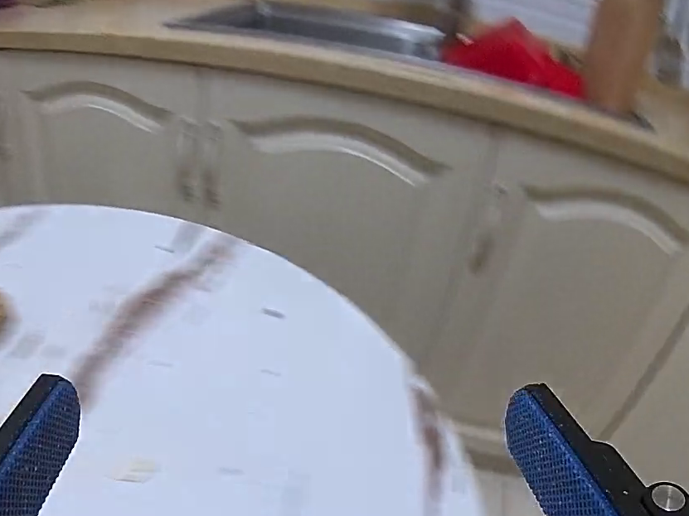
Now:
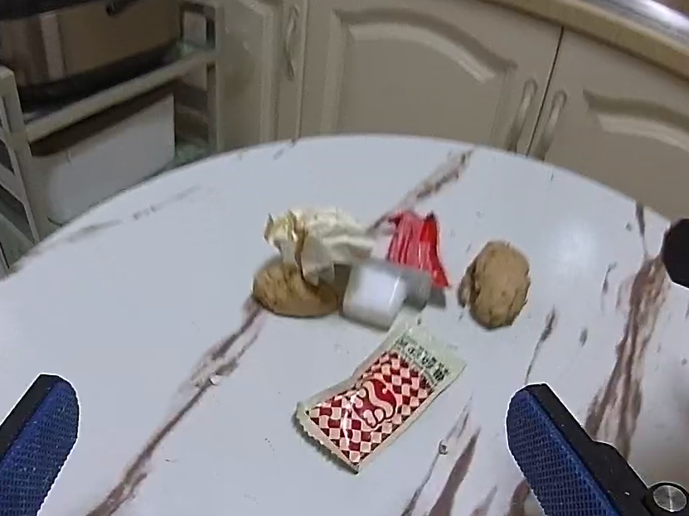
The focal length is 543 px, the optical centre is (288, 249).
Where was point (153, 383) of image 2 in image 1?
out of view
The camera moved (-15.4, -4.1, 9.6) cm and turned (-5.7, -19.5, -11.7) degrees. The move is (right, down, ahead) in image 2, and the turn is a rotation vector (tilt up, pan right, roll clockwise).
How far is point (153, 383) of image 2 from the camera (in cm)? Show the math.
Match in image 1: out of view, so can't triangulate
Depth by eye ≈ 24.1 cm
